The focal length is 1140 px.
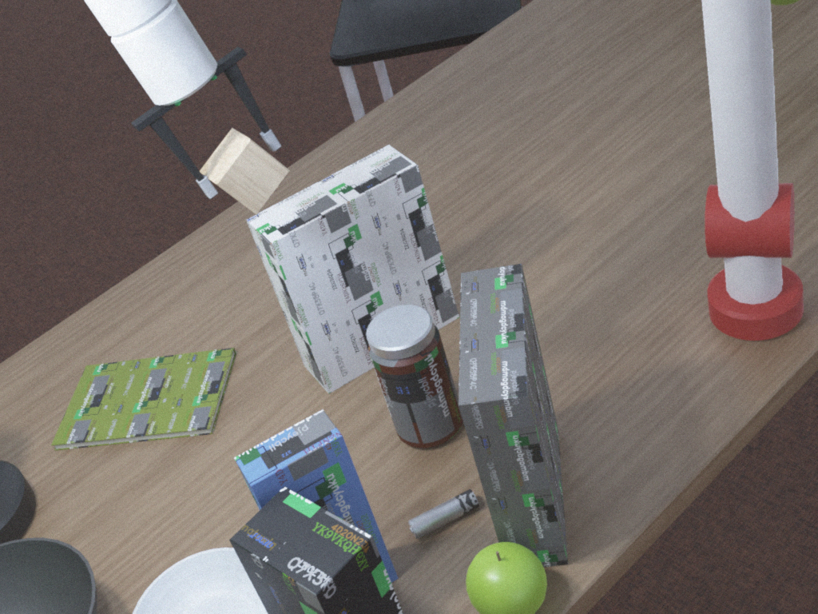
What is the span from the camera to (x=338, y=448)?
2.970 feet

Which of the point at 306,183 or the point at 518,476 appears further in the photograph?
the point at 306,183

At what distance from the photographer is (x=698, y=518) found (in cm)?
193.9

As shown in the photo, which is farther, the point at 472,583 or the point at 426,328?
the point at 426,328

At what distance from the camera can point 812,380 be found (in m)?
2.114

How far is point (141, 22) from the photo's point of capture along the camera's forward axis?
830 millimetres

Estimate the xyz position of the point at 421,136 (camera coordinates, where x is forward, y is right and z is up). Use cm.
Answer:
(159.2, 1.7, 23.8)

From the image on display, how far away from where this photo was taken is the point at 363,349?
122.1cm

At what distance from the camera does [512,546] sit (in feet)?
3.089

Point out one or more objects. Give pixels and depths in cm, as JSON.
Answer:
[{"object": "book", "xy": [146, 400], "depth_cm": 127.6}, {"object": "block", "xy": [244, 170], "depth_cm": 90.9}]

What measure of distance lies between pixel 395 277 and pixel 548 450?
311 mm

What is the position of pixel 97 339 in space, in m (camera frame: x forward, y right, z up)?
(1.403, -0.383, -0.040)

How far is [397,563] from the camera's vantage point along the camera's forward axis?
1029 millimetres

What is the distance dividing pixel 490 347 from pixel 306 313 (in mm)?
305

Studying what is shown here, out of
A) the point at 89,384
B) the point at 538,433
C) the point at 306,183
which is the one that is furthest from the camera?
the point at 306,183

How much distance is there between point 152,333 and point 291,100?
2179 mm

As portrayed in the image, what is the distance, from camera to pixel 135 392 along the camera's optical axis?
1.290 metres

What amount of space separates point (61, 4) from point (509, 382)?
417.0cm
